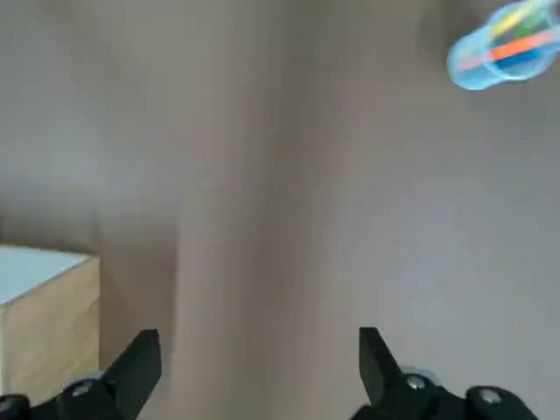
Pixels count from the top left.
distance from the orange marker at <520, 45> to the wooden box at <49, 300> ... 70 cm.
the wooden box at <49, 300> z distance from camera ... 46 cm.
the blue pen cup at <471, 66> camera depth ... 47 cm.
